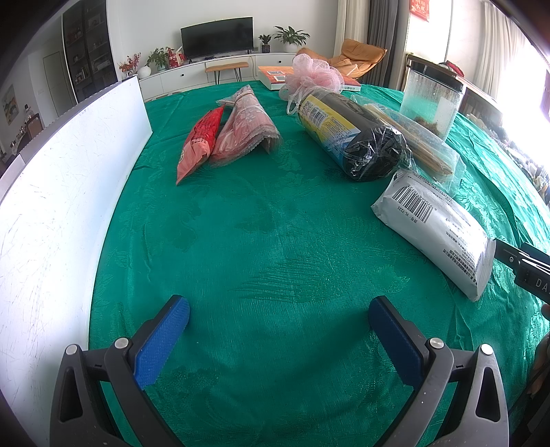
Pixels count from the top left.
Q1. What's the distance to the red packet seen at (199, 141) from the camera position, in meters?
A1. 0.162 meters

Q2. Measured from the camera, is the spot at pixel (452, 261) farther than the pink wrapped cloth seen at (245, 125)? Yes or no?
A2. No

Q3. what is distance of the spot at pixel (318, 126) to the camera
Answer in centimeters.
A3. 17.2 centimeters

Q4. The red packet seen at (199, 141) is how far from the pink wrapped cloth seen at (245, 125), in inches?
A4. 1.8 inches

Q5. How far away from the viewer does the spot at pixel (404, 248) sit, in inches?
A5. 5.2 inches

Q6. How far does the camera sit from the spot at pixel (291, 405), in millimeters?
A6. 79 millimeters

